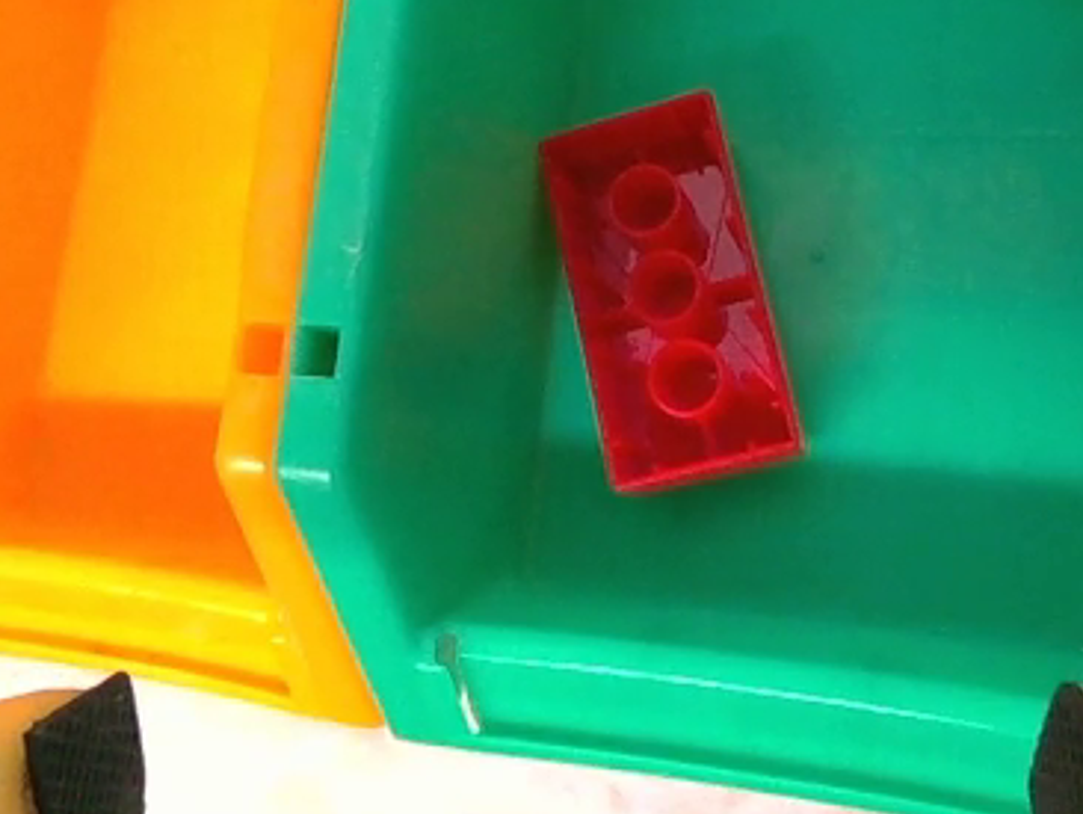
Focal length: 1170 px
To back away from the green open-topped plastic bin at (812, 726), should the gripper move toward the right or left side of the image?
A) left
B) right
A

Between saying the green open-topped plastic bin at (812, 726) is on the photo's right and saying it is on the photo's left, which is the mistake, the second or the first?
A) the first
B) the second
B

